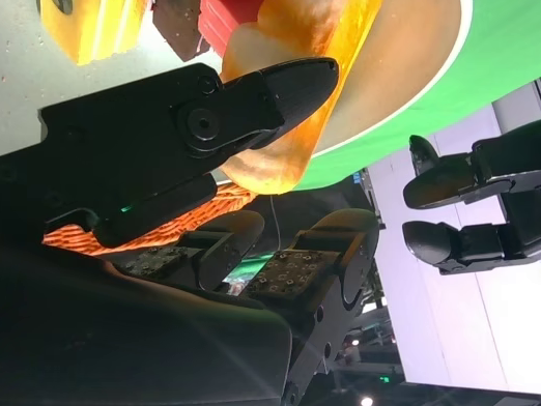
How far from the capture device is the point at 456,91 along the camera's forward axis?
17.80 inches

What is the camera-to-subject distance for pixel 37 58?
0.24m

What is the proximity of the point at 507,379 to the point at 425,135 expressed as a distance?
2.07 m

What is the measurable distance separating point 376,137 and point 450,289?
1994mm

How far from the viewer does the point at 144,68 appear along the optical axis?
276mm

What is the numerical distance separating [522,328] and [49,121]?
2.36m

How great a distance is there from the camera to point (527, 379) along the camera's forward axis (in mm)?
1943

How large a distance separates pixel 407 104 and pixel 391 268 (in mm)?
2553

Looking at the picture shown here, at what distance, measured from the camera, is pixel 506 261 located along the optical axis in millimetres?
253

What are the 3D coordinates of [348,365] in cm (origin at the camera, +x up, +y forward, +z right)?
(-256.7, 620.0, 123.7)

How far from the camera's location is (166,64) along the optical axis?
27.7 centimetres

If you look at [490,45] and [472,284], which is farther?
[472,284]

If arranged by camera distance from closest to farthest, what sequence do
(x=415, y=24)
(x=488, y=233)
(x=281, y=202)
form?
(x=415, y=24), (x=488, y=233), (x=281, y=202)

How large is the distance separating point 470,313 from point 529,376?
1.347ft

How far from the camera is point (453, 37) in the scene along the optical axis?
0.16 m

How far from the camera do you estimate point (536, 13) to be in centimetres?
32.7

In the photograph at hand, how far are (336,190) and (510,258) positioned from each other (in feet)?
3.00

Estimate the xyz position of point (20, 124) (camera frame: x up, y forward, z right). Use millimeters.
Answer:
(55, 294, -175)

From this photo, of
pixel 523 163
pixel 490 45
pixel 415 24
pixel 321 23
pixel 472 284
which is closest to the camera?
pixel 321 23

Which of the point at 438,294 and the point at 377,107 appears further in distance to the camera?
the point at 438,294

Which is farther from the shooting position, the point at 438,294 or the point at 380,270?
the point at 380,270

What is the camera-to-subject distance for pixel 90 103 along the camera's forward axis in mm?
73

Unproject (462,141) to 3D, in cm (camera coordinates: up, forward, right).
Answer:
(32.5, 205.6, 101.0)
